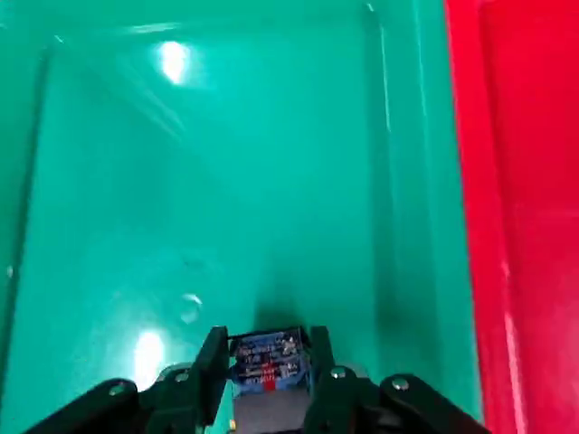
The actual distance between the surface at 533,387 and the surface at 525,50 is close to 16.9 centimeters.
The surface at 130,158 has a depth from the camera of 20.5 centimeters.
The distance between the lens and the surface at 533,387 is 15.7 centimeters.
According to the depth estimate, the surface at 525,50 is 18.5 centimeters from the camera.
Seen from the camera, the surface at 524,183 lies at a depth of 17.3 centimeters.
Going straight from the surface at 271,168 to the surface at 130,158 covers 8.5 centimeters.
